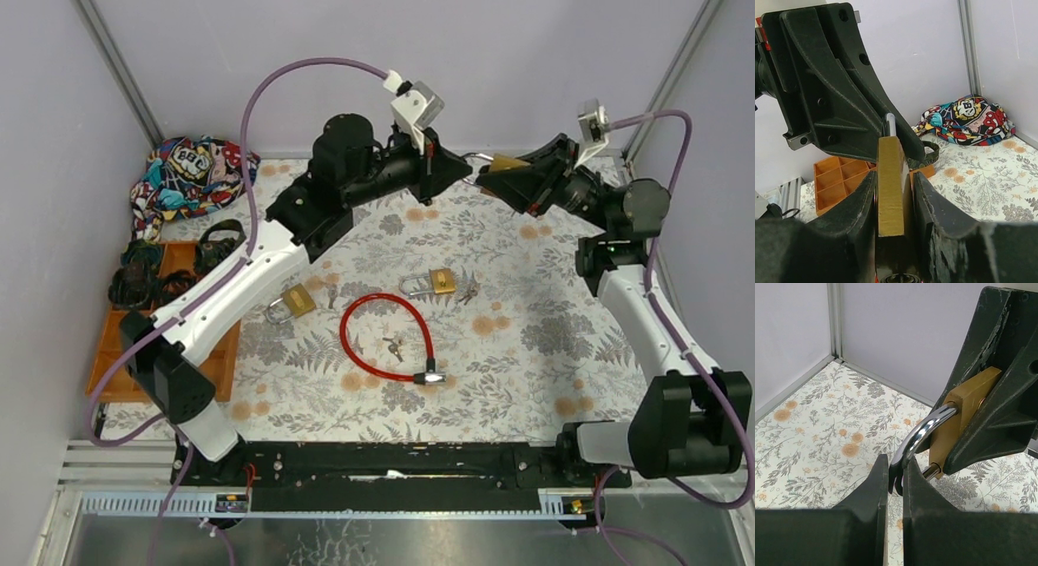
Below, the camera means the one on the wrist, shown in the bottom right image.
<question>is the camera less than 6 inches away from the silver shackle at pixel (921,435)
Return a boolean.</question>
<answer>True</answer>
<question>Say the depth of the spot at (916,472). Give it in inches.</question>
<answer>4.3 inches</answer>
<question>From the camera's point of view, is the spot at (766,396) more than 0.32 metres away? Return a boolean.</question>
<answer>True</answer>
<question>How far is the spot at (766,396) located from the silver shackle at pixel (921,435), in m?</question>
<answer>0.644 metres</answer>
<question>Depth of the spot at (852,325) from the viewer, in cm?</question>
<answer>76.3 centimetres</answer>
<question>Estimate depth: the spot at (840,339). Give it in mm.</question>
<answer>814 millimetres</answer>
